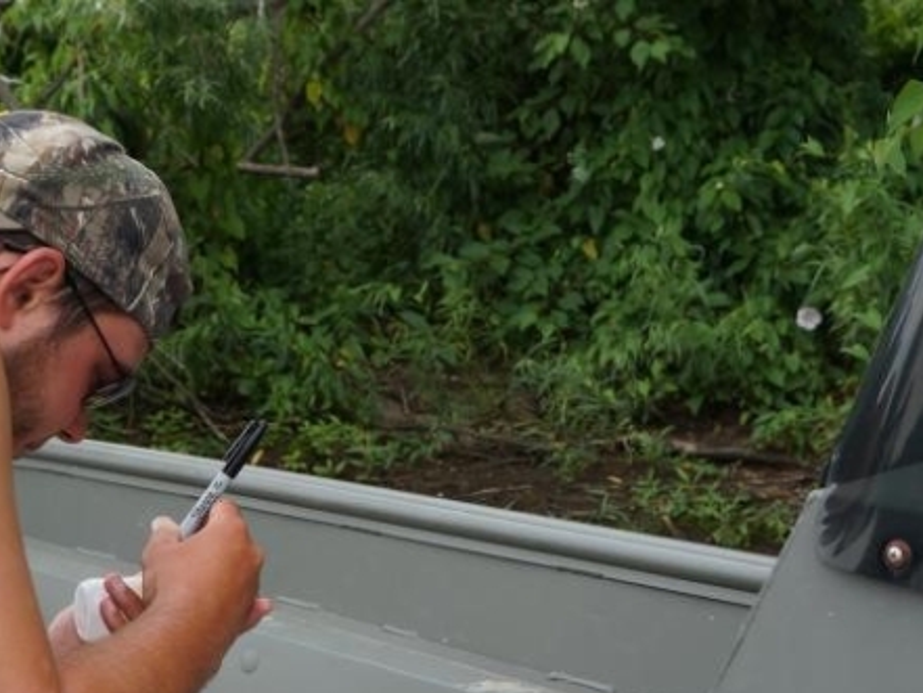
Operator: From where the camera stands, is the eyeglasses seen at (116, 365) or point (624, 666) closer?
Robot: eyeglasses seen at (116, 365)
Operator: how far is the camouflage baseball cap seen at (32, 202) from the black marker seen at (222, 476) in real life
[m] No need to be exact. Just the number.
Robot: 0.3
Operator: For point (547, 572) and point (3, 677), which is farther from the camera?
Robot: point (547, 572)
Operator: Along the viewing direction, how far away is the black marker in m? No need to be exact. Just the number.
Robot: 2.0
Operator: how far is it point (624, 666) to the eyeglasses seen at (116, 365)
[m] No need to be exact. Just the number.
Robot: 0.6
Operator: Give the depth of the camouflage baseball cap relative to the camera. [m] No need to be exact. Just the number.
Robot: 1.8
